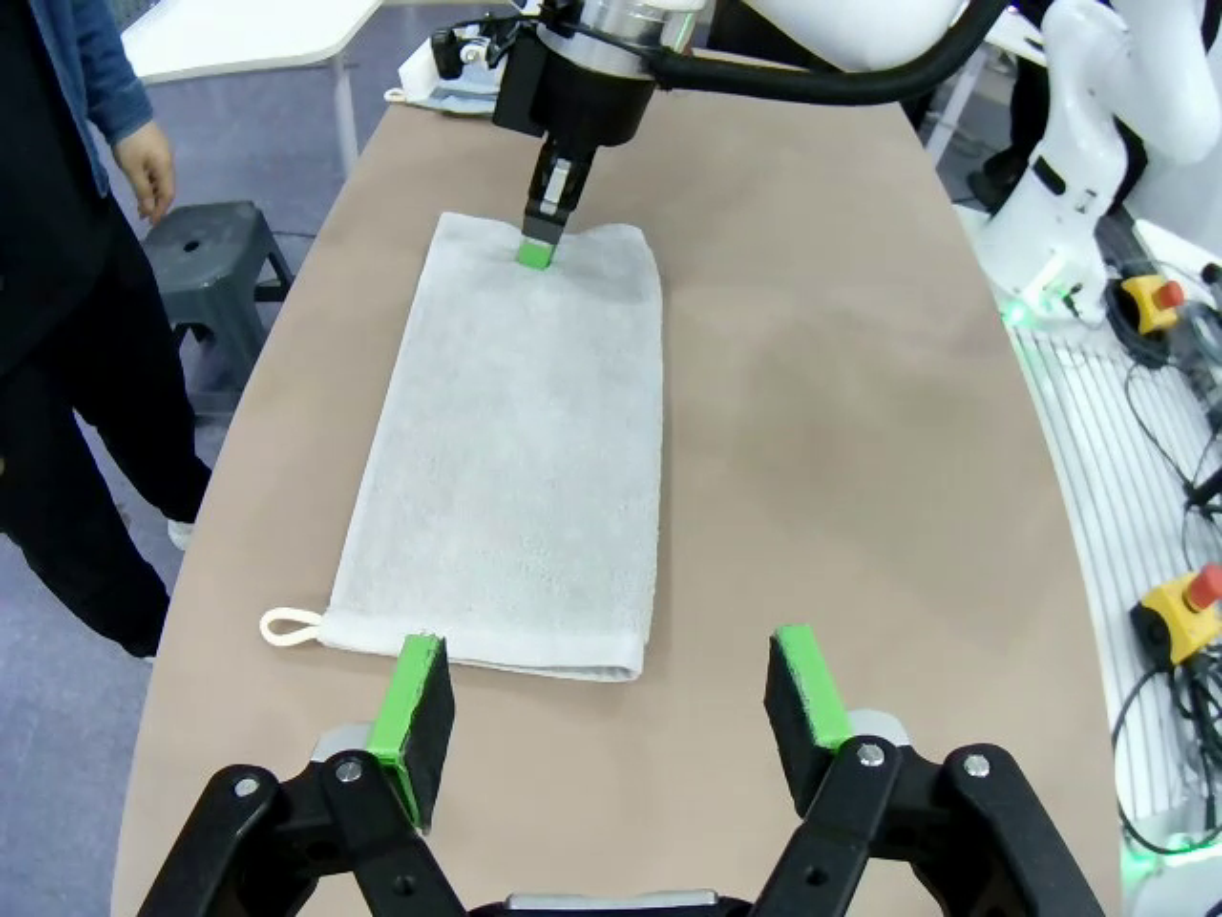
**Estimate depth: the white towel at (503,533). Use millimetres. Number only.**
391

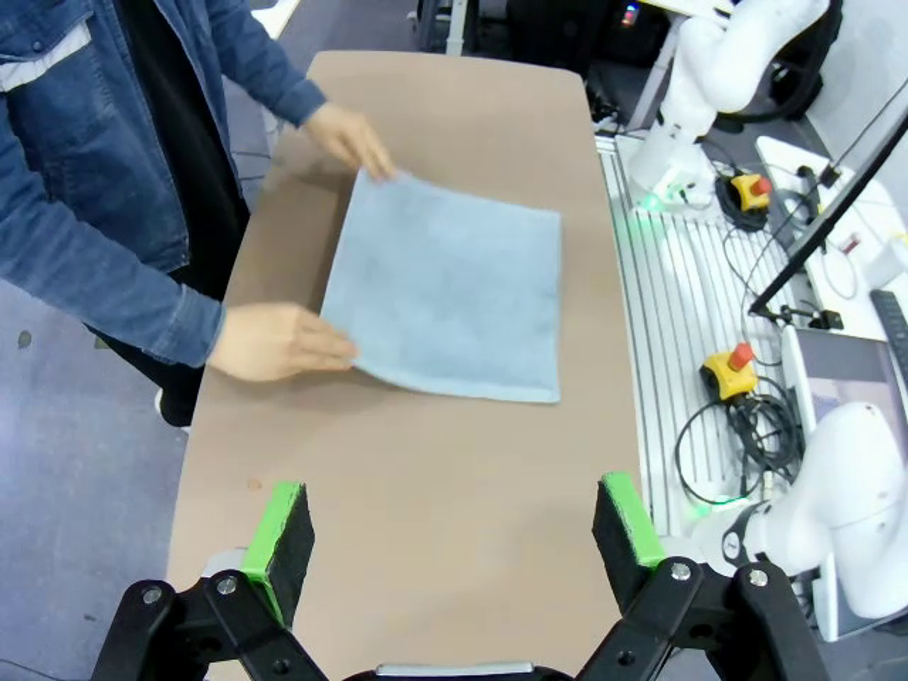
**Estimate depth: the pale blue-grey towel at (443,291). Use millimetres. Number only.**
737

